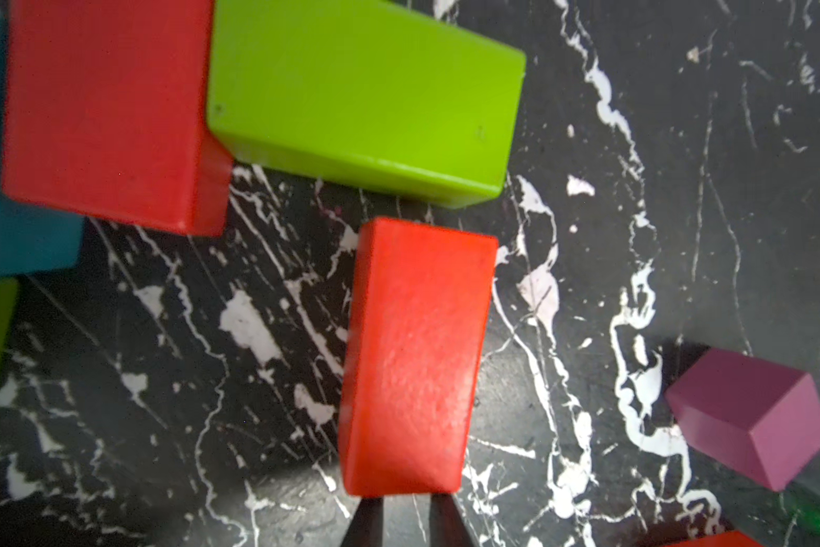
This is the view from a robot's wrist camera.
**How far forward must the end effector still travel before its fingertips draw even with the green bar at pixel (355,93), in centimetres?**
about 1.4 cm

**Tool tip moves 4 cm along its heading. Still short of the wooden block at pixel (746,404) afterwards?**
no

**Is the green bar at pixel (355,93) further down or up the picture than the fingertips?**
up

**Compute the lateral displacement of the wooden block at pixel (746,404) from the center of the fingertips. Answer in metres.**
right by 0.112 m

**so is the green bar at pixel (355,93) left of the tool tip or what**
yes

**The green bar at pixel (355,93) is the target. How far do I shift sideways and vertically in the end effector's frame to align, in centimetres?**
left by 1.0 cm, up by 9.2 cm

